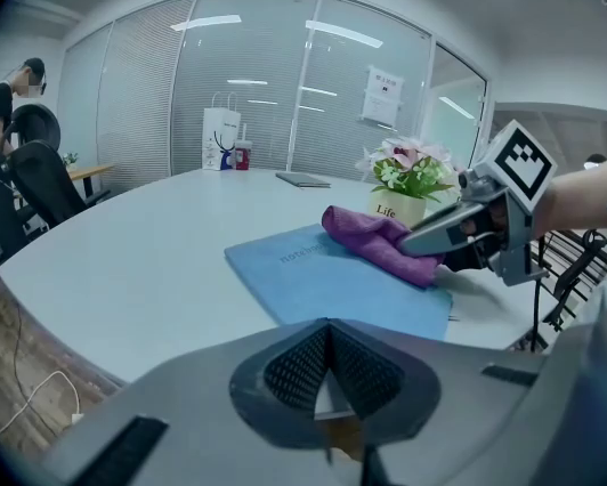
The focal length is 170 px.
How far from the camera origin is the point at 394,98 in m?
1.08

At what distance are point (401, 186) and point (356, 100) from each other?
54.31 inches

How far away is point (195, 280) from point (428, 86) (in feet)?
6.90

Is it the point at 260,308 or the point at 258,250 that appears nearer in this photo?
the point at 260,308

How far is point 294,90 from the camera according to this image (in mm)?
1079

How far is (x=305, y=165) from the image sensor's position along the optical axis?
138.8 centimetres

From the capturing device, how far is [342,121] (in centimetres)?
120.1

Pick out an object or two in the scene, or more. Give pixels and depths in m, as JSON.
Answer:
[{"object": "notebook", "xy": [329, 275], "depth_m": 0.173}, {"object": "cloth", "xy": [379, 241], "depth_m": 0.186}]

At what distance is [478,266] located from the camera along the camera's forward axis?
0.16 metres

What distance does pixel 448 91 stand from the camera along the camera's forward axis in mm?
1075

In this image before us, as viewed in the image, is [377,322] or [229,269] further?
[229,269]

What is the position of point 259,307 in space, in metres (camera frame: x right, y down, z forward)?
(-0.036, 0.052, 0.137)

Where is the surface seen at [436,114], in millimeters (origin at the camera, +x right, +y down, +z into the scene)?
(1383, -1374, 1223)

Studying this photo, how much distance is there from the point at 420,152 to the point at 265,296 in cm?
31.1

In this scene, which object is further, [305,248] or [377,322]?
[305,248]

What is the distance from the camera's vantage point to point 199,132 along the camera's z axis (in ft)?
4.03

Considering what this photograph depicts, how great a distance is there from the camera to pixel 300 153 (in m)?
1.33

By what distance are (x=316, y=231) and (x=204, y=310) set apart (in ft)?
0.59
